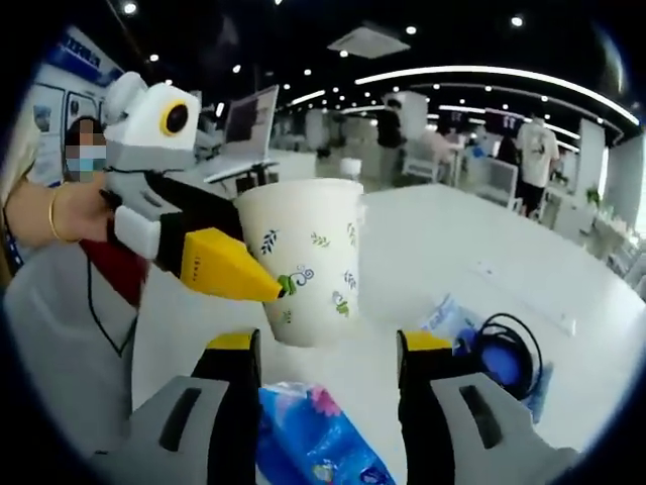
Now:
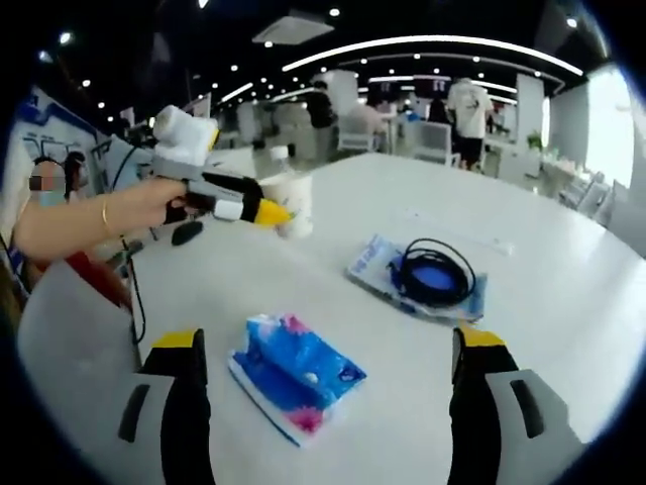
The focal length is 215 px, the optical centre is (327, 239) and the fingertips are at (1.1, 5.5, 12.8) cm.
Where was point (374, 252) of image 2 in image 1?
[442, 317]
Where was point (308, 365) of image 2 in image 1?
[327, 456]
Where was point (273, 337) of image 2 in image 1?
[291, 414]
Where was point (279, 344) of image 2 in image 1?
[296, 424]
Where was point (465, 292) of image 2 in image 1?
[530, 386]
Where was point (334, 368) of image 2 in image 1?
[358, 465]
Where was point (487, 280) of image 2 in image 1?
[552, 371]
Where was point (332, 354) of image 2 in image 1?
[360, 447]
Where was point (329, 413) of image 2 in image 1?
out of view
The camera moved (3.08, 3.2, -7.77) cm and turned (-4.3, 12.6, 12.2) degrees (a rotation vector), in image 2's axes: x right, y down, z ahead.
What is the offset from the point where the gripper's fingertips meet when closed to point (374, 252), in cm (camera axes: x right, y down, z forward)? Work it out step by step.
Same point in image 1: (442, 317)
Lens distortion: too large to triangulate
Depth ≈ 34.3 cm
Right of the camera ≈ 7.8 cm
Down from the camera ≈ 2.1 cm
From the fingertips = (right, down, depth) - fingertips = (7.8, 2.1, 34.3) - (1.1, 5.5, 12.8) = (6.7, -3.4, 21.5) cm
Between the fingers? no
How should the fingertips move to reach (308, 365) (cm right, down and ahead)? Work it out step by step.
Same point in image 1: (327, 456)
Lens distortion: too large to triangulate
Depth ≈ 19.2 cm
Right of the camera ≈ -1.9 cm
Down from the camera ≈ 12.9 cm
From the fingertips = (right, down, depth) - fingertips = (-1.9, 12.9, 19.2) - (1.1, 5.5, 12.8) = (-3.0, 7.4, 6.4) cm
Between the fingers? no
